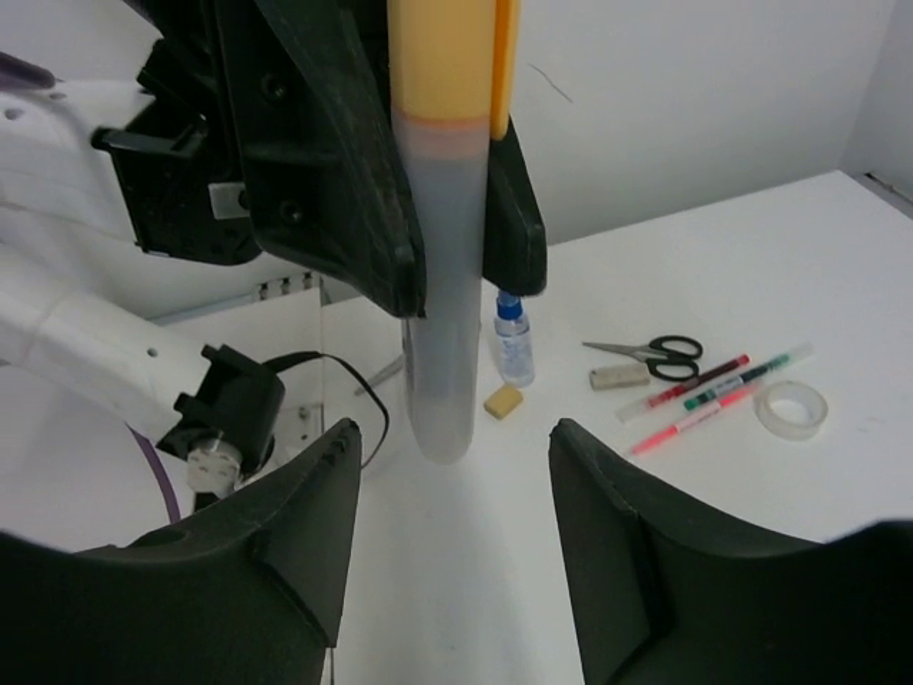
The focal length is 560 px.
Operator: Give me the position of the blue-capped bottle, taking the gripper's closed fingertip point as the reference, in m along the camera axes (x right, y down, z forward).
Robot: (0.045, -0.045, 0.355)
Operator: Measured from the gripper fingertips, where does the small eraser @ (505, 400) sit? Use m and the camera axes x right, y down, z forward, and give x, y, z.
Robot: (0.042, 0.028, 0.390)
